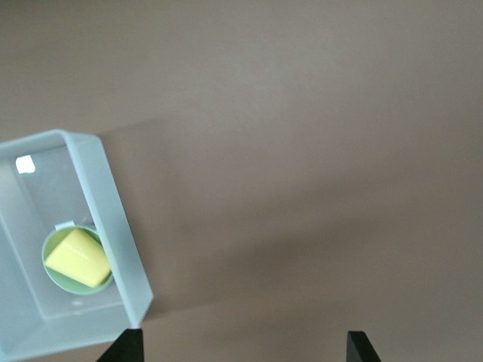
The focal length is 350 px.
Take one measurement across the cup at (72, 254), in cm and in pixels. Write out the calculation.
True span ≈ 11.9 cm
Edge pixels: (61, 227), (88, 293)
Span in the image = √((88 − 61)² + (293 − 227)²) = 71 px
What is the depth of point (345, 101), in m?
0.534
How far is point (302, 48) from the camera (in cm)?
51.8
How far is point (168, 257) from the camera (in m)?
0.602
